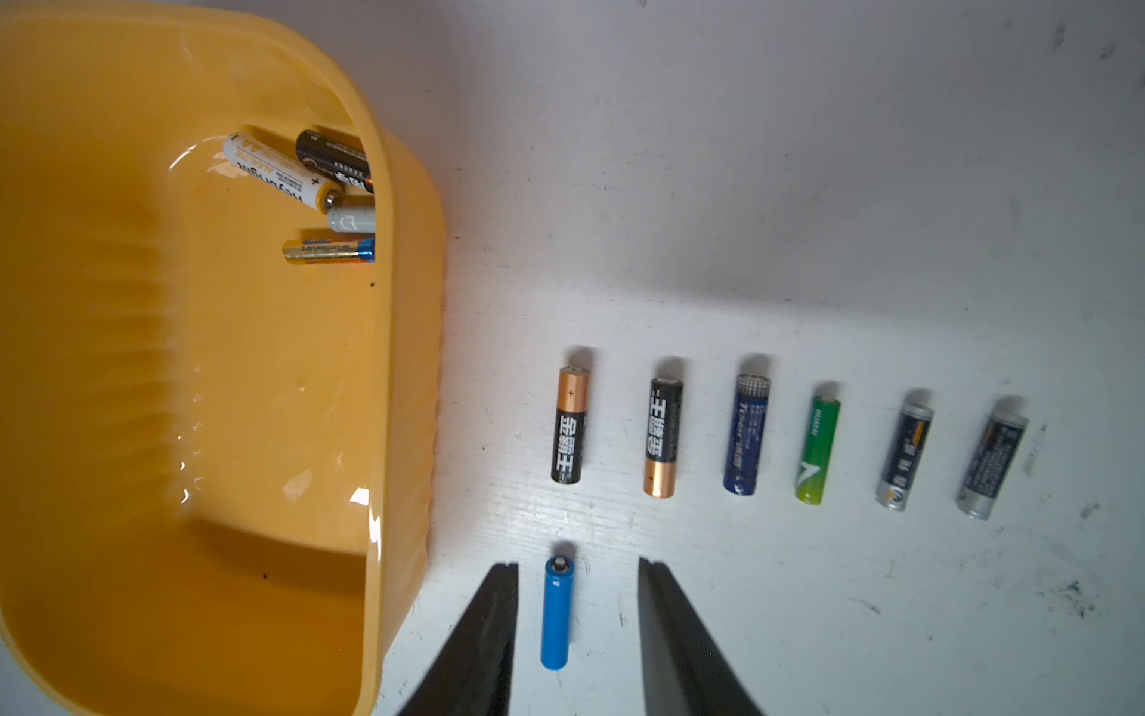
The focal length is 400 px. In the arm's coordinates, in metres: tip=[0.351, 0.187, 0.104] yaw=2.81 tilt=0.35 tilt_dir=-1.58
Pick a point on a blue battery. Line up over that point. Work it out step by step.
Blue battery: pixel (558, 570)
Where the gripper would land: (596, 444)
Error right in the image ~ -0.017 m
Error up in the image ~ -0.056 m
Image right, in the arm's axes = (cos(yaw), sin(yaw)) = (cos(2.81), sin(2.81)) = (-0.946, 0.326)
Image up, in the arm's axes = (-sin(yaw), cos(yaw)) = (-0.326, -0.946)
Move = error right * image right + error up * image up = -0.017 * (-0.946, 0.326) + (-0.056) * (-0.326, -0.946) = (0.034, 0.047) m
New position = tip + move = (0.351, 0.187) + (0.034, 0.047) = (0.385, 0.234) m
Length of the move = sqrt(0.034**2 + 0.047**2) = 0.058 m
Lined up to begin with (within 0.02 m)? 0.058 >= 0.02, so no
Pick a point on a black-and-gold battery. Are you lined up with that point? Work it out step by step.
Black-and-gold battery: pixel (574, 376)
Where the gripper would land: (596, 444)
Error right in the image ~ -0.010 m
Error up in the image ~ 0.032 m
Image right, in the arm's axes = (cos(yaw), sin(yaw)) = (cos(2.81), sin(2.81)) = (-0.946, 0.326)
Image up, in the arm's axes = (-sin(yaw), cos(yaw)) = (-0.326, -0.946)
Move = error right * image right + error up * image up = -0.010 * (-0.946, 0.326) + 0.032 * (-0.326, -0.946) = (-0.001, -0.034) m
New position = tip + move = (0.351, 0.187) + (-0.001, -0.034) = (0.350, 0.153) m
Length of the move = sqrt((-0.001)**2 + (-0.034)**2) = 0.034 m
Lined up (within 0.02 m)? 0.034 >= 0.02, so no
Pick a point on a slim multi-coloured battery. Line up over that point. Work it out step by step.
Slim multi-coloured battery: pixel (1003, 431)
Where the gripper would land: (596, 444)
Error right in the image ~ 0.162 m
Error up in the image ~ 0.016 m
Image right, in the arm's axes = (cos(yaw), sin(yaw)) = (cos(2.81), sin(2.81)) = (-0.946, 0.326)
Image up, in the arm's axes = (-sin(yaw), cos(yaw)) = (-0.326, -0.946)
Move = error right * image right + error up * image up = 0.162 * (-0.946, 0.326) + 0.016 * (-0.326, -0.946) = (-0.158, 0.038) m
New position = tip + move = (0.351, 0.187) + (-0.158, 0.038) = (0.193, 0.225) m
Length of the move = sqrt((-0.158)**2 + 0.038**2) = 0.163 m
Lined up to begin with (within 0.02 m)? 0.163 >= 0.02, so no
